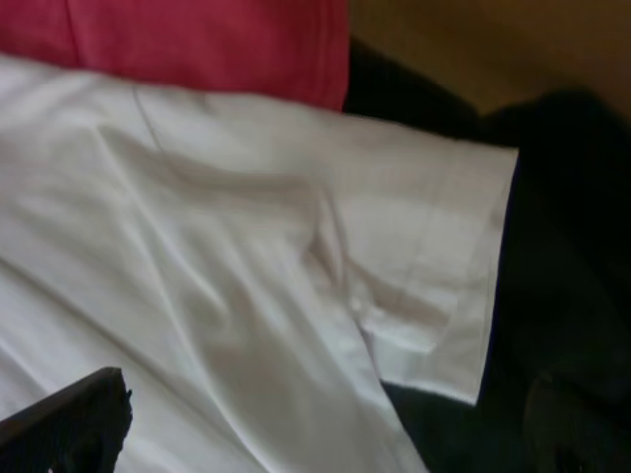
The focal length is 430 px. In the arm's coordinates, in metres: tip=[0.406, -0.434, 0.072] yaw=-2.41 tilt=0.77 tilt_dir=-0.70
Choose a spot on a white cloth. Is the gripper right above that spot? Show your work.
White cloth: pixel (228, 243)
Where the gripper would land: (350, 387)
Error right in the picture ≈ -0.045 m
Error up in the picture ≈ 0.051 m
Picture right, in the arm's axes = (cos(yaw), sin(yaw)) = (cos(-2.41), sin(-2.41)) = (-0.744, -0.668)
Picture up, in the arm's axes = (-sin(yaw), cos(yaw)) = (0.668, -0.744)
Move = error right × picture right + error up × picture up = -0.045 × (-0.744, -0.668) + 0.051 × (0.668, -0.744) = (0.068, -0.008) m
Target = tip + move = (0.406, -0.434) + (0.068, -0.008) = (0.474, -0.442) m
Distance to move = √(0.068² + (-0.008)²) = 0.068 m
Lined up (within 0.02 m)? 0.068 ≥ 0.02, so no
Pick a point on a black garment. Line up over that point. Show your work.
Black garment: pixel (625, 301)
Where the gripper would land: (350, 387)
Error right in the picture ≈ 0.096 m
Error up in the picture ≈ 0.029 m
Picture right, in the arm's axes = (cos(yaw), sin(yaw)) = (cos(-2.41), sin(-2.41)) = (-0.744, -0.668)
Picture up, in the arm's axes = (-sin(yaw), cos(yaw)) = (0.668, -0.744)
Move = error right × picture right + error up × picture up = 0.096 × (-0.744, -0.668) + 0.029 × (0.668, -0.744) = (-0.052, -0.086) m
Target = tip + move = (0.406, -0.434) + (-0.052, -0.086) = (0.354, -0.520) m
Distance to move = √((-0.052)² + (-0.086)²) = 0.100 m
Lined up before the move (within 0.02 m)? 0.100 ≥ 0.02, so no
